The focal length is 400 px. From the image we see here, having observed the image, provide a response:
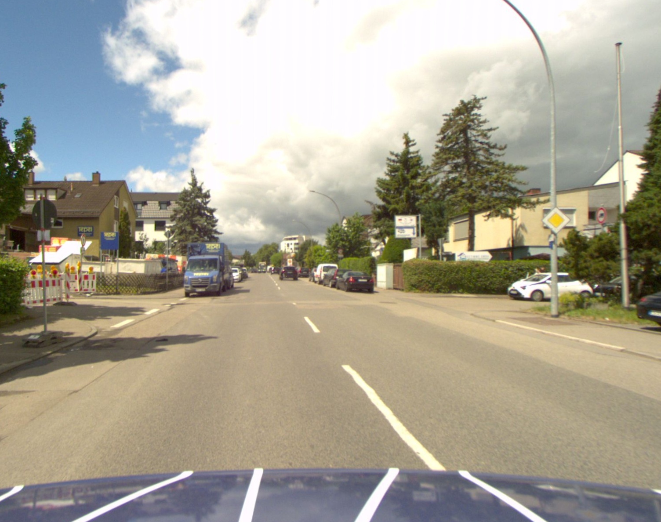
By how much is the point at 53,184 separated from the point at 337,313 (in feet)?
134

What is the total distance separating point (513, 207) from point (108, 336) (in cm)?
2594

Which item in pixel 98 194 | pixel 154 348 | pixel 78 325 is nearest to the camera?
pixel 154 348

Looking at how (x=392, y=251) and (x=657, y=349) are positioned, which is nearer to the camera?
(x=657, y=349)

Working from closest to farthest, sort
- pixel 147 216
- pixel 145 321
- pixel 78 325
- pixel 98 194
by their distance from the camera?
pixel 78 325
pixel 145 321
pixel 98 194
pixel 147 216

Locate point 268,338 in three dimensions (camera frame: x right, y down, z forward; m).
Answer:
(-1.49, 1.78, 9.08)

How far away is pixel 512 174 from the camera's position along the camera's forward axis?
86.8ft

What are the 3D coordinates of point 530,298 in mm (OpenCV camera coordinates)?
(9417, 1859, 21685)

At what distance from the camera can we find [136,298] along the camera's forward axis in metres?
18.7

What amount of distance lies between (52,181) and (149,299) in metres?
32.2

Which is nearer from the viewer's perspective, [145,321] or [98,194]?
[145,321]

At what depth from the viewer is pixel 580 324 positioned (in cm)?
1220

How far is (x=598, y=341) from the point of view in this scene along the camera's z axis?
9955 mm

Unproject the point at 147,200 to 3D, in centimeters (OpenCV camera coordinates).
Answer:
(-2581, -851, 5224)

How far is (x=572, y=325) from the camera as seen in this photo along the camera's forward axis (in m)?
12.2

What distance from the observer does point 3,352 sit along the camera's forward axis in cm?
680

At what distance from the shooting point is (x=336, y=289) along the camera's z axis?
89.7 feet

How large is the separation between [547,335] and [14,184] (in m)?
15.3

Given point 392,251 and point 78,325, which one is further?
point 392,251

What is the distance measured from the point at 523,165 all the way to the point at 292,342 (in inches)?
883

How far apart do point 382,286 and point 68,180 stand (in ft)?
118

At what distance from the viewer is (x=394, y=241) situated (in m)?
29.7

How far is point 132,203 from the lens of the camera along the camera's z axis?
43945 millimetres
